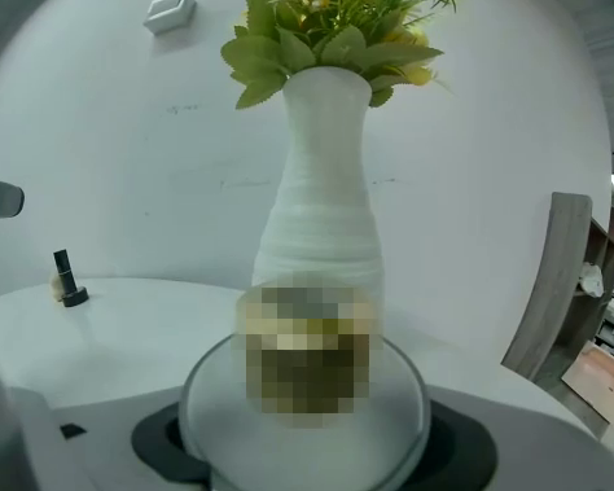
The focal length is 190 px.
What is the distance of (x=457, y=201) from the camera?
0.344m

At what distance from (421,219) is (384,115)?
200 mm

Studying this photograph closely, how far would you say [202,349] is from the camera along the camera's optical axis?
0.551 ft

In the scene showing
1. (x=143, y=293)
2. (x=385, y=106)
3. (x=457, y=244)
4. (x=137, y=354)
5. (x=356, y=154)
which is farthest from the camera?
(x=457, y=244)

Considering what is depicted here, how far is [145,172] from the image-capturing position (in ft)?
1.003

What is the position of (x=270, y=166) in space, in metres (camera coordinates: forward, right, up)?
(0.320, -0.061, 0.133)

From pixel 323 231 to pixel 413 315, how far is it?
0.388m

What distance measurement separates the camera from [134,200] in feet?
1.025

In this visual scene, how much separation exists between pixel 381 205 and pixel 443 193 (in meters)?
0.137

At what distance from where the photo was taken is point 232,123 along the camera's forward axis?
303 mm

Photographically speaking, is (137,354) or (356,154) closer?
(356,154)

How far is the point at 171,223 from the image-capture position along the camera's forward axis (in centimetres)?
32.6

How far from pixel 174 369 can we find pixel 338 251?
0.179 meters

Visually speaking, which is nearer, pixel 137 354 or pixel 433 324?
pixel 137 354

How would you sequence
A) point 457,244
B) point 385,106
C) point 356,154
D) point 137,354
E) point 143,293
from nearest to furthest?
point 356,154 → point 137,354 → point 143,293 → point 385,106 → point 457,244

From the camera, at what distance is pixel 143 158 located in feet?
0.986

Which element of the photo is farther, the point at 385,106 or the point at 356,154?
the point at 385,106

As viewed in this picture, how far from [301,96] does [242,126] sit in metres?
0.256

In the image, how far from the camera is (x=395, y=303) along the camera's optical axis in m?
0.375

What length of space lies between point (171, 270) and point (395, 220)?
440 millimetres

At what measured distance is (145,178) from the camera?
308 mm

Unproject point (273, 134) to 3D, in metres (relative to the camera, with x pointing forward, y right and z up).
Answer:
(0.311, -0.054, 0.187)

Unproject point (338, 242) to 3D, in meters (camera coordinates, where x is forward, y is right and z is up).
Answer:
(0.113, 0.018, 0.002)
